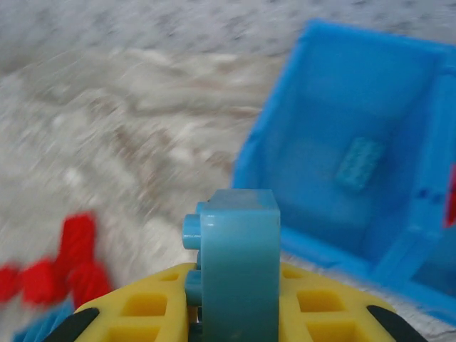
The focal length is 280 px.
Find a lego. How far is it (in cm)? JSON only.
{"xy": [10, 273], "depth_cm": 31.2}
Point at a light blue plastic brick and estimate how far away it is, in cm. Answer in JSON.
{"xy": [238, 231], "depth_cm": 6.6}
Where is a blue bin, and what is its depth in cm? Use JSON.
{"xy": [350, 142], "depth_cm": 35.8}
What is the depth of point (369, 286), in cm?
28.6
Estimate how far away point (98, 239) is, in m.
0.340
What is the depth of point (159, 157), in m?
0.384
